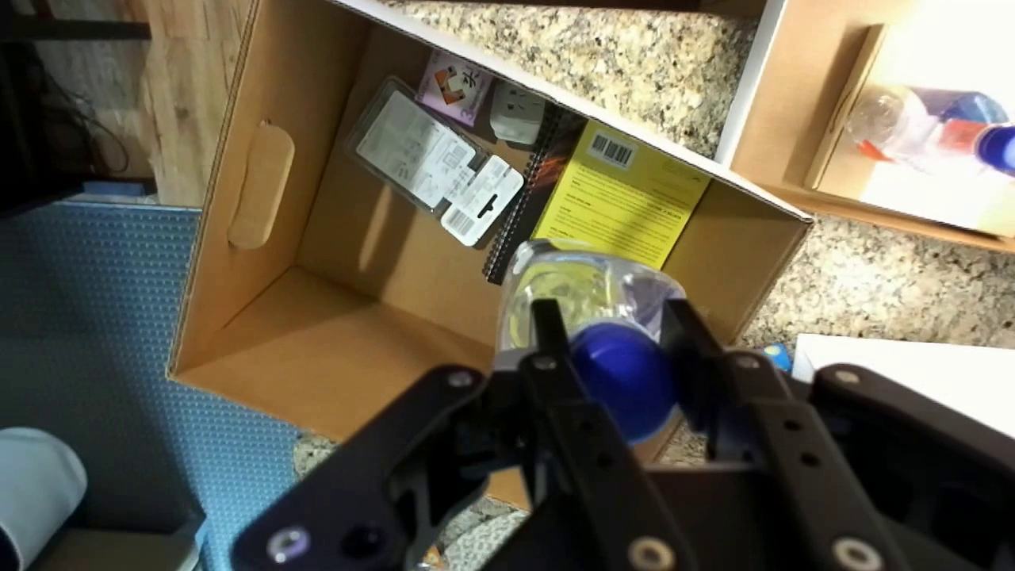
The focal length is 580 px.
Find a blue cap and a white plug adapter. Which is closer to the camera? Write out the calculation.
Blue cap: at (622, 363), depth ~ 14.7 cm
White plug adapter: at (519, 105), depth ~ 56.7 cm
Depths: 14.7 < 56.7
Closer to the camera: blue cap
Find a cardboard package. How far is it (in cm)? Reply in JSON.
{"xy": [339, 298], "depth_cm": 67.3}
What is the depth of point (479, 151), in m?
0.613
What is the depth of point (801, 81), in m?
0.593
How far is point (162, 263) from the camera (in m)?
1.677
